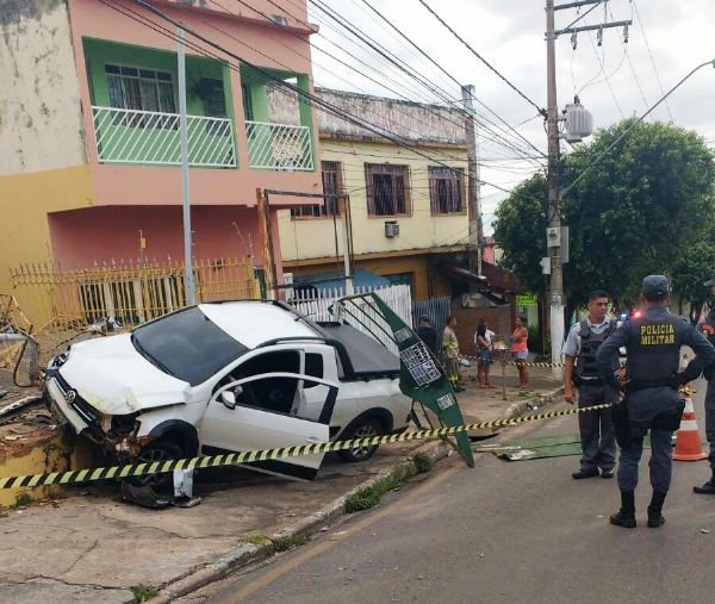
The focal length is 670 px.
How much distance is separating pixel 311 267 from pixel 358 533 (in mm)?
13158

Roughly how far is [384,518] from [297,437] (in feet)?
4.00

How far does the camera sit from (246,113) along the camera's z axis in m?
14.3

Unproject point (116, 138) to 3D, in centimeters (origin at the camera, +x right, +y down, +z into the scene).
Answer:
(-414, -280, 1154)

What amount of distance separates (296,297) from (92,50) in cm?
558

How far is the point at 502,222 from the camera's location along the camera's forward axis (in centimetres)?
1967

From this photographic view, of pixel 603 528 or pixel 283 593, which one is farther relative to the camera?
pixel 603 528

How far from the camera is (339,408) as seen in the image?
7.29m

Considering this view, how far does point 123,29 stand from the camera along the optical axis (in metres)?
10.8

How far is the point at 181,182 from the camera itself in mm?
11672

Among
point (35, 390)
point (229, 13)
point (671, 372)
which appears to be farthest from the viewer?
point (229, 13)

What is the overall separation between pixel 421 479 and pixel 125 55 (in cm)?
937

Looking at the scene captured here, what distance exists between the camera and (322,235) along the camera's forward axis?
18.3 metres

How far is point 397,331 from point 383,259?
13424 mm

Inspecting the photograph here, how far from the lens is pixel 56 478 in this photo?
235 inches

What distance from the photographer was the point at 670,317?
489 centimetres

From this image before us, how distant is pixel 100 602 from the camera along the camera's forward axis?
3.96m

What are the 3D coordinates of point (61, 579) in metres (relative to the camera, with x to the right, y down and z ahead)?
(-1.87, 1.75, 4.24)

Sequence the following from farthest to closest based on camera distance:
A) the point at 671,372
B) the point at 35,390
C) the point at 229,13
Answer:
the point at 229,13
the point at 35,390
the point at 671,372

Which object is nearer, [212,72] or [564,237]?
[212,72]

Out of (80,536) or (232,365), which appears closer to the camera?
(80,536)

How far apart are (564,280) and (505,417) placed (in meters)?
9.09

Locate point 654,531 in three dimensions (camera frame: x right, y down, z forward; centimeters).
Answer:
(215, 166, 487)
